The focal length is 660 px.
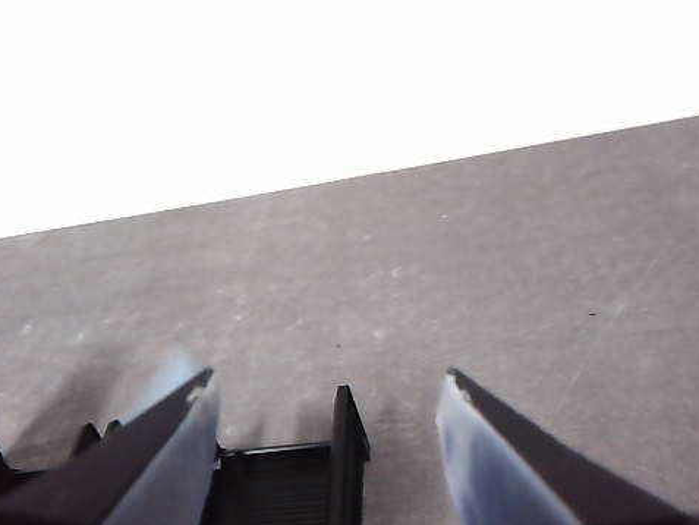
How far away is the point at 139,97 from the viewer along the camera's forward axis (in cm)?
77.7

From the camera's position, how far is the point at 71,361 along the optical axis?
2.206ft

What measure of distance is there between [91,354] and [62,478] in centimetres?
63.5

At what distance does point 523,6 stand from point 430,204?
22.9 centimetres

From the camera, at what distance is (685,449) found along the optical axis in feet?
1.53

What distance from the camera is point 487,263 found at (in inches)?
25.60

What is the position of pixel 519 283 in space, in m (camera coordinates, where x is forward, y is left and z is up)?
(0.620, -0.158, -0.020)

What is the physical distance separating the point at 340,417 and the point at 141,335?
308mm

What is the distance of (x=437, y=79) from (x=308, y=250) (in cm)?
24.4

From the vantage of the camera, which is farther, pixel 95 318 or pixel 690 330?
pixel 95 318

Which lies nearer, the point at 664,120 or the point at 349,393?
the point at 349,393

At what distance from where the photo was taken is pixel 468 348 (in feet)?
1.89

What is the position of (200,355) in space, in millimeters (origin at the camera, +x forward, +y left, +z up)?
(640, 145, -91)

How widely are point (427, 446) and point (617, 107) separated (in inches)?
18.93

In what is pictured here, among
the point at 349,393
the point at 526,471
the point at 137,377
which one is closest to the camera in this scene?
the point at 526,471

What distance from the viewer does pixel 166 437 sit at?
0.316 ft

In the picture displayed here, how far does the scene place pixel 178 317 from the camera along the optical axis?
0.69m

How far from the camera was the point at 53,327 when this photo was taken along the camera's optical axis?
0.72 metres

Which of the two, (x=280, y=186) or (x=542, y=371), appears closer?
(x=542, y=371)

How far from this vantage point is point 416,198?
29.83 inches

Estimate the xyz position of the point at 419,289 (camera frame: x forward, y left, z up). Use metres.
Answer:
(0.644, -0.068, -0.026)

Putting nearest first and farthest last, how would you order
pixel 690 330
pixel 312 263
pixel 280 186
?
pixel 690 330
pixel 312 263
pixel 280 186

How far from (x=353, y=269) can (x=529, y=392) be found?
232 millimetres
